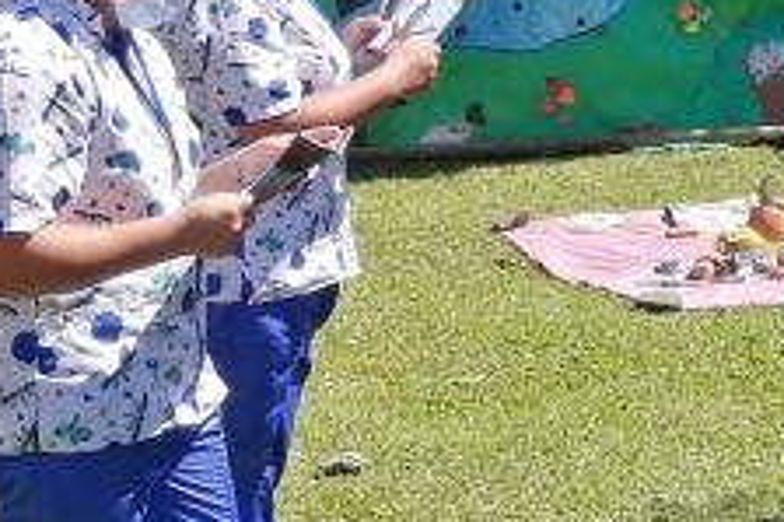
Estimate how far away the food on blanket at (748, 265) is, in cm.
939.1
